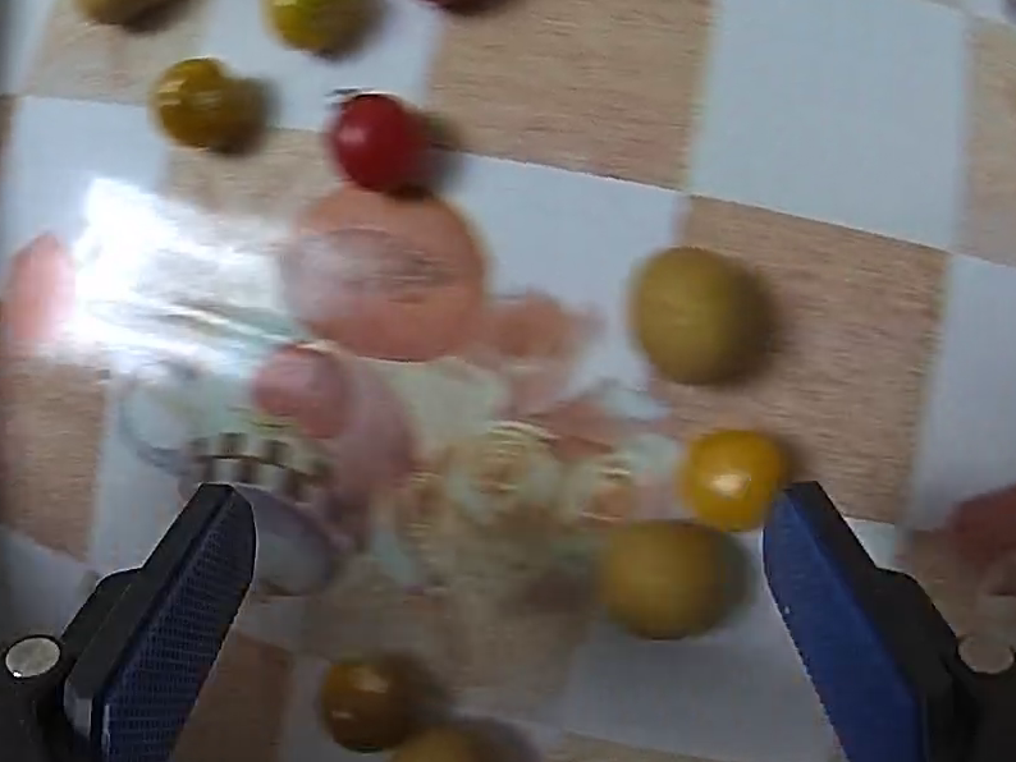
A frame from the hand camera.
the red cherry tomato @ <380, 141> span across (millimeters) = 22
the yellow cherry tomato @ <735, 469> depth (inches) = 5.9
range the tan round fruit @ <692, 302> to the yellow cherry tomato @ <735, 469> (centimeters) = 3.5
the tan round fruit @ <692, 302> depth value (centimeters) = 14.9
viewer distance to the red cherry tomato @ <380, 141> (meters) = 0.169
